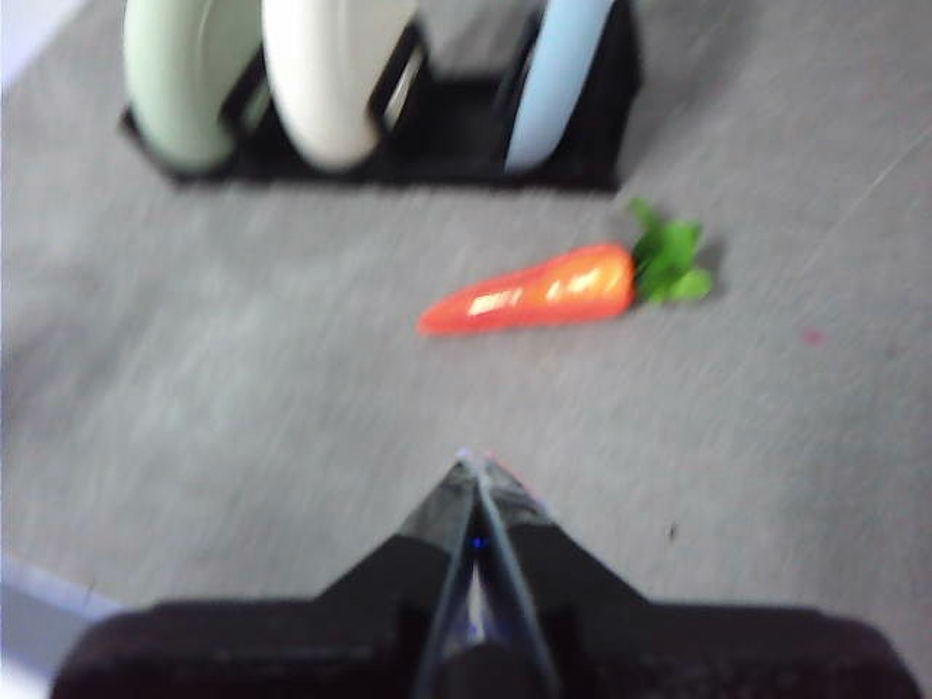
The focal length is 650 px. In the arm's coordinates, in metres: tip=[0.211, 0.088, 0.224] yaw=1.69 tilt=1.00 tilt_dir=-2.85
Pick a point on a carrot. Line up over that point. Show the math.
Carrot: at (584, 284)
Going straight down, the gripper lands at: (589, 664)
Gap right in the picture: about 0.019 m
Gap up in the picture: about 0.191 m
Picture right, in the arm's axes = (cos(yaw), sin(yaw)) = (cos(1.69), sin(1.69)) = (-0.119, 0.993)
Picture up, in the arm's axes = (-sin(yaw), cos(yaw)) = (-0.993, -0.119)
Move = gap right * picture right + gap up * picture up = 0.019 * (-0.119, 0.993) + 0.191 * (-0.993, -0.119) = (-0.192, -0.004) m
Target = tip + move = (0.211, 0.088) + (-0.192, -0.004) = (0.019, 0.084) m
Distance to move = sqrt((-0.192)^2 + (-0.004)^2) = 0.192 m
Lined up already (within 0.02 m)? 0.192 >= 0.02, so no
